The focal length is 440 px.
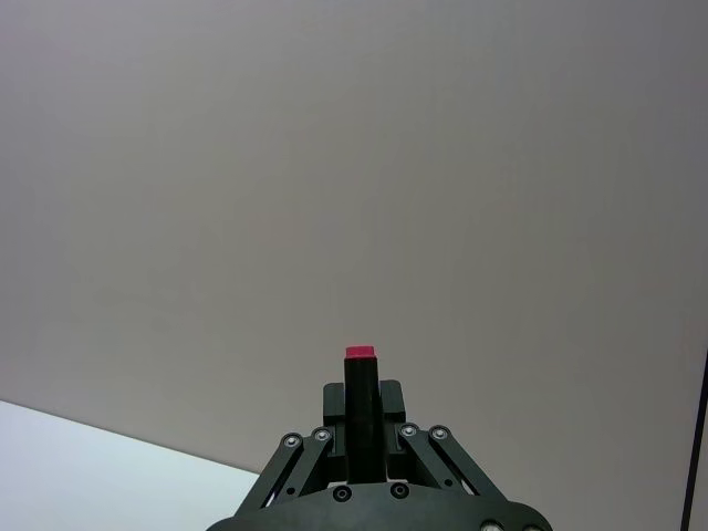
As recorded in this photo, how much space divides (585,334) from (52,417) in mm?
596

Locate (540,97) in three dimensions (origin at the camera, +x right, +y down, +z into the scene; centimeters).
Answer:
(12.9, -11.5, 29.5)

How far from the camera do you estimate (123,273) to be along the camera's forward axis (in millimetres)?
472

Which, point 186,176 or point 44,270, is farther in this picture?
point 44,270

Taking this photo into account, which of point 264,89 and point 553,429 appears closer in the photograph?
point 553,429

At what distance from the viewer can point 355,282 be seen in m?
0.376

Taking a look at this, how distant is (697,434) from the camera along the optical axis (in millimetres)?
291

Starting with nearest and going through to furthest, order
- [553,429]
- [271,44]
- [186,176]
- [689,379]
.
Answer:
[689,379] → [553,429] → [271,44] → [186,176]

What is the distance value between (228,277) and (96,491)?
0.241 metres

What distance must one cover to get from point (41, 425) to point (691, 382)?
64.7cm

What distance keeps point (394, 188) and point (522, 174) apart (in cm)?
9.6

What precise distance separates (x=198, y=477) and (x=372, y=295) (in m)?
0.271

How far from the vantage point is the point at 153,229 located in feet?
1.461

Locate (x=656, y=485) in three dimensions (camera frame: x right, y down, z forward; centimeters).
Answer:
(21.7, 15.6, 30.8)

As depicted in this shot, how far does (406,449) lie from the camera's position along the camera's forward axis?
13.5 cm

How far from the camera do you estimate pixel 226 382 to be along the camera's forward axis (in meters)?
0.456

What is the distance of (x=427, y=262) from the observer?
1.140 ft

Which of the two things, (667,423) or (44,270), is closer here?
(667,423)

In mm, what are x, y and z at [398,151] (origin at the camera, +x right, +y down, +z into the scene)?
(37, -90, 341)

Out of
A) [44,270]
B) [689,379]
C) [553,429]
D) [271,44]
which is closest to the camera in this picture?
[689,379]

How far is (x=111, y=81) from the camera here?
16.67 inches

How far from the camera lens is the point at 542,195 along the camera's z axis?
12.02 inches

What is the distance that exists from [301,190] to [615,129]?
239 mm
